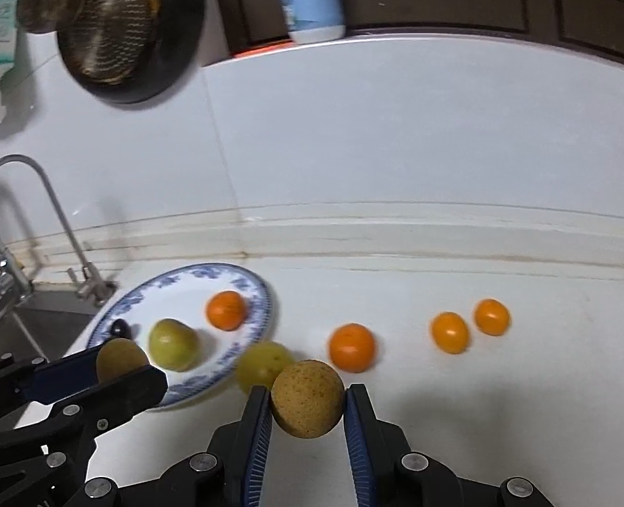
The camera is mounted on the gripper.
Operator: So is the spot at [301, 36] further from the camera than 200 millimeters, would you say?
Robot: Yes
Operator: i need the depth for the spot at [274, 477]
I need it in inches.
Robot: The camera is separated from the spot at [274, 477] by 8.2 inches.
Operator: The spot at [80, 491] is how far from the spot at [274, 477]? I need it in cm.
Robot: A straight line from the spot at [274, 477] to the spot at [80, 491] would be 18.5 centimeters long.
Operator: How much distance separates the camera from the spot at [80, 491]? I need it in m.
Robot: The estimated depth of the spot at [80, 491] from the camera is 0.054 meters.
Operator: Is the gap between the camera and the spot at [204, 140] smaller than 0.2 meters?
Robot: No
